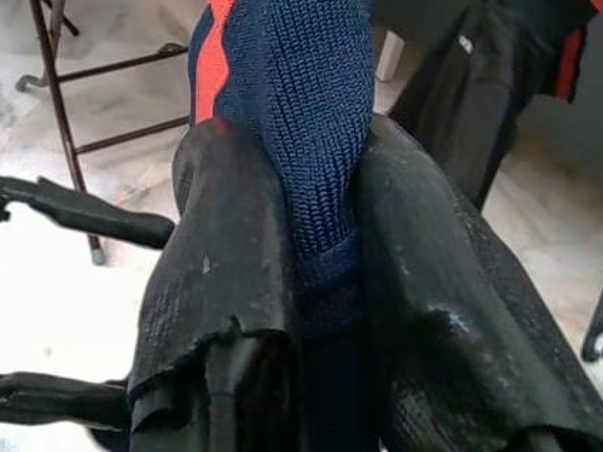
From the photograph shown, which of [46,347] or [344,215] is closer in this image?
[344,215]

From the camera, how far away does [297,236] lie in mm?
72

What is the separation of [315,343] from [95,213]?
15.1 centimetres

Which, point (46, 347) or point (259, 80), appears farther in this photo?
point (46, 347)

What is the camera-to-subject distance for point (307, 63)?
0.243 feet

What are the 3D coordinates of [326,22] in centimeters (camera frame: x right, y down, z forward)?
(0.3, -2.7, 7.5)

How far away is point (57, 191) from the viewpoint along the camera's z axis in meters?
0.198

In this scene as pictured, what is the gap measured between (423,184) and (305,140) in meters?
0.016

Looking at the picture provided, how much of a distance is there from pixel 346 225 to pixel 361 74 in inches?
0.82

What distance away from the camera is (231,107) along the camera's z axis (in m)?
0.085

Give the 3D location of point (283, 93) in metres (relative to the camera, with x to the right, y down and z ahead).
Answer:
(-0.002, -0.018, 0.074)

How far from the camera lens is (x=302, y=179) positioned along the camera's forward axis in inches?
2.85

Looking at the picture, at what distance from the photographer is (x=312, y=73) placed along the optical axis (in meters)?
0.074

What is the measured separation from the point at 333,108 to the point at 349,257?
0.063 feet

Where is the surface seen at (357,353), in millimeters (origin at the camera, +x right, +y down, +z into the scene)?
(7, 15, 71)

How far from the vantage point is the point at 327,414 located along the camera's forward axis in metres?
0.073

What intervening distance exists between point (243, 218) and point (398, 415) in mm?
28

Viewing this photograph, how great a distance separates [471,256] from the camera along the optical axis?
6.4cm

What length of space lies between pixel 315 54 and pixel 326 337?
0.119 feet

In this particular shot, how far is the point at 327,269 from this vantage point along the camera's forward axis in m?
0.071
